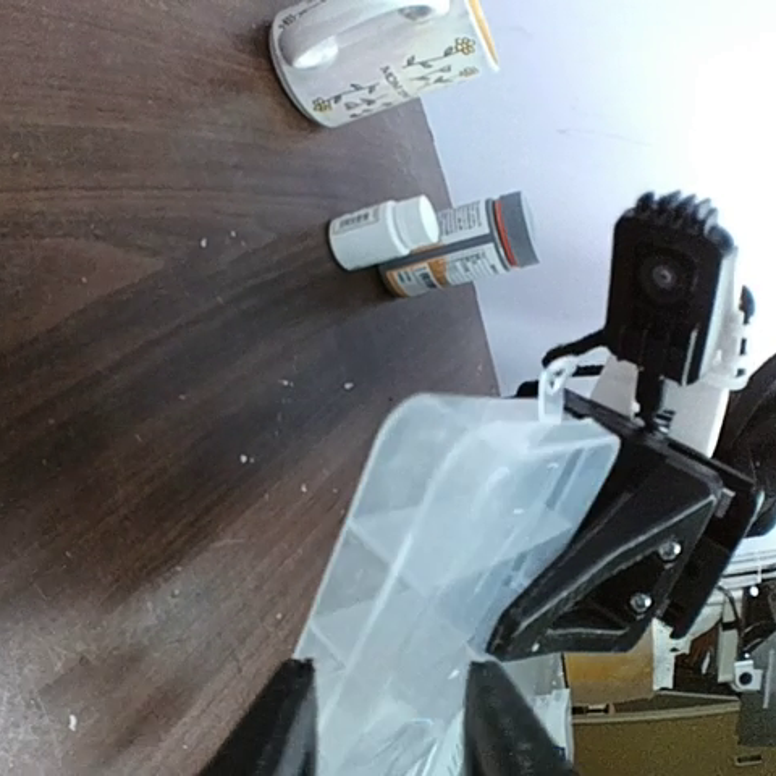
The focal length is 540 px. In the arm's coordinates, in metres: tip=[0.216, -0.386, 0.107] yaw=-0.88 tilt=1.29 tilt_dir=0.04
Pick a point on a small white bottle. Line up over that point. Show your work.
Small white bottle: at (374, 235)
Spot straight below the gripper: (88, 647)
Error right in the image ≈ 0.103 m
Error up in the image ≈ 0.224 m
Image right, in the arm's axes = (cos(yaw), sin(yaw)) = (cos(-0.88), sin(-0.88)) = (0.637, -0.771)
Image up, in the arm's axes = (-sin(yaw), cos(yaw)) = (0.771, 0.637)
Move = error right * image right + error up * image up = 0.103 * (0.637, -0.771) + 0.224 * (0.771, 0.637) = (0.238, 0.063) m
New position = tip + move = (0.216, -0.386) + (0.238, 0.063) = (0.454, -0.323) m
Distance to move = sqrt(0.238^2 + 0.063^2) = 0.246 m
Lined up before the move (within 0.02 m)? 0.246 >= 0.02, so no
